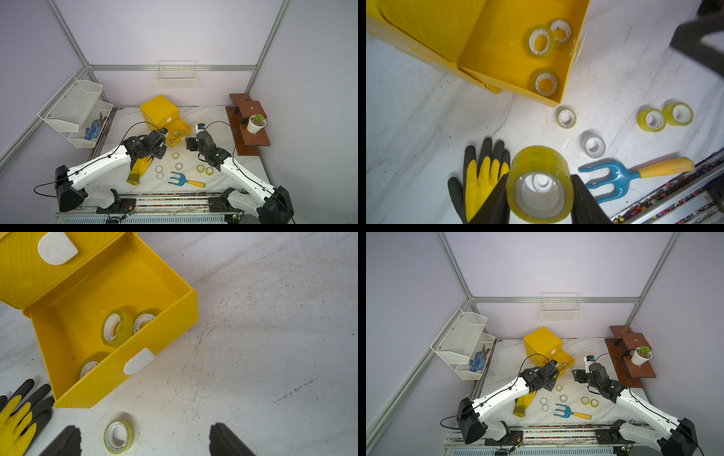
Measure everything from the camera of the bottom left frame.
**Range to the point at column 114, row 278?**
Roughly 28.9 cm.

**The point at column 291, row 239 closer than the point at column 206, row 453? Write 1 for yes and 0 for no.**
0

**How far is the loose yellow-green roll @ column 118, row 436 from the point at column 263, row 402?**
About 21.1 cm apart.

